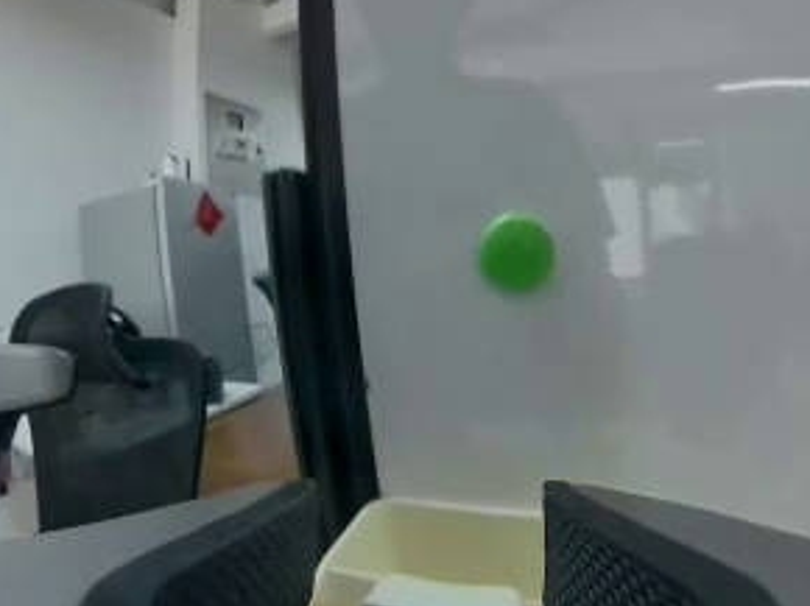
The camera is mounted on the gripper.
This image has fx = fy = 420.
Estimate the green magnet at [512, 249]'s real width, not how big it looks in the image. 3.5 centimeters
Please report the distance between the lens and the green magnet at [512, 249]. 19.5 centimeters
